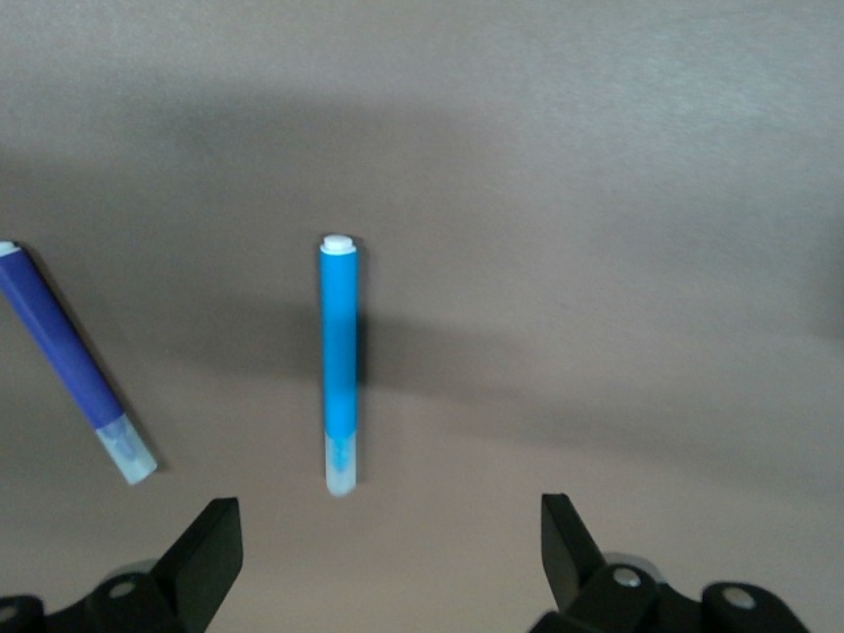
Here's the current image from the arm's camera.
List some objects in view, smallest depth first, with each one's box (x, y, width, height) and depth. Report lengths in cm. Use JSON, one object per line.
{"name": "light blue marker", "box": [320, 235, 37, 261], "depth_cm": 21.6}
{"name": "light blue marker", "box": [0, 241, 157, 243], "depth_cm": 22.9}

